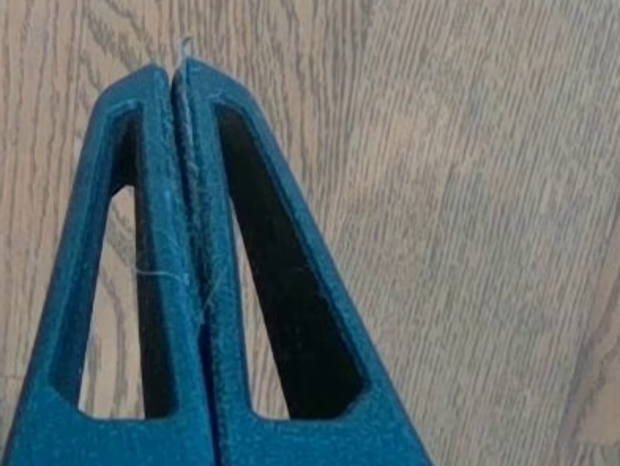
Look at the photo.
Input: please estimate depth for the surface at (327, 154)
a) 0.475 m
b) 0.880 m
c) 1.632 m
d) 3.027 m
Output: a
Input: Camera-to-surface at (469, 248) range?
a) 1.213 m
b) 0.778 m
c) 0.499 m
d) 0.320 m
Output: c
Input: I want to know how far the surface at (469, 248) is from the surface at (575, 157).
a) 0.062 m
b) 0.029 m
Output: a
Input: quick q: the surface at (439, 86) under 0.33 m from the cam?
a) No
b) Yes
Output: a
Input: camera to the surface at (601, 207) distance pls
a) 0.269 m
b) 0.497 m
Output: b
